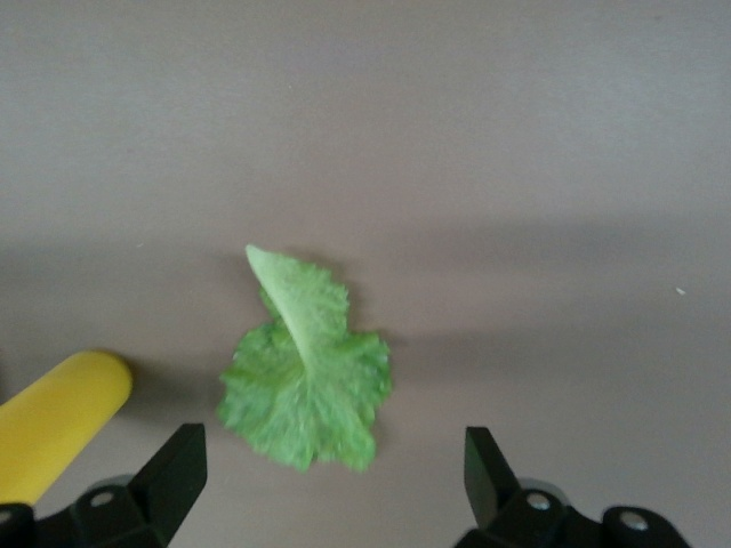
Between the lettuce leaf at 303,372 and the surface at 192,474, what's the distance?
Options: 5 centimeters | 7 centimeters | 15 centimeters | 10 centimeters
15 centimeters
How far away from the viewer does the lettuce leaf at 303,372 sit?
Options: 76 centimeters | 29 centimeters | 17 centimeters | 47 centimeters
29 centimeters
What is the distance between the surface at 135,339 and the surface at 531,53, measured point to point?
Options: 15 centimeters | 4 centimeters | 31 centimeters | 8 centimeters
31 centimeters
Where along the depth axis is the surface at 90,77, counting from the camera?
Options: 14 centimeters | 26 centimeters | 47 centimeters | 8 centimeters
26 centimeters
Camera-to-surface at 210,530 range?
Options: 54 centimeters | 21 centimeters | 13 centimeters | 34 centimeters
34 centimeters
